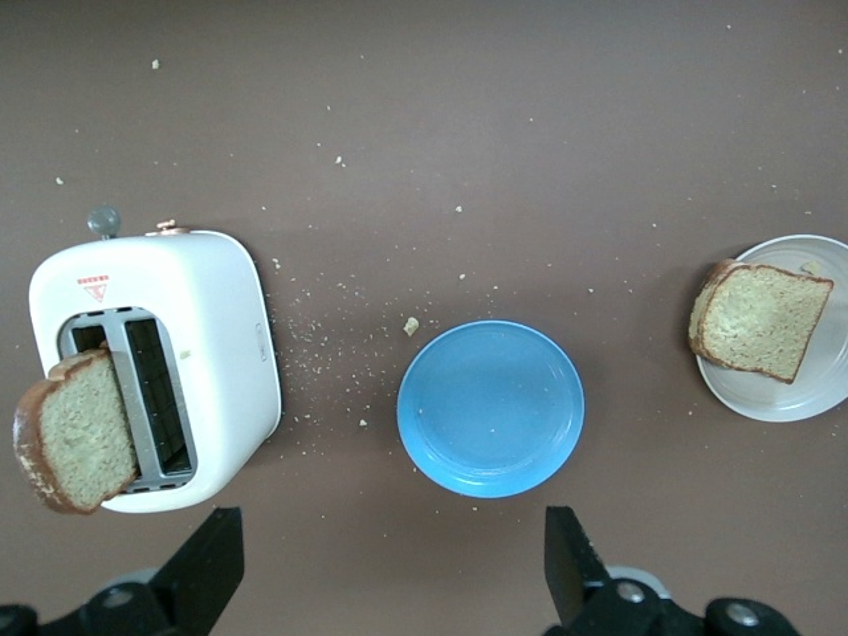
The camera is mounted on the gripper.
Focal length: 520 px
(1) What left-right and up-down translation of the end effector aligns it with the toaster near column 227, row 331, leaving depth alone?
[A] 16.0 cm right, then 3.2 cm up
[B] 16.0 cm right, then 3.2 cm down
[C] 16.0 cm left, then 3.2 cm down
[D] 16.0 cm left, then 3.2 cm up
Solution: D
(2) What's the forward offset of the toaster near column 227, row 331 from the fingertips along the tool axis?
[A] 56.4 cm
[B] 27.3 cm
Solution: B
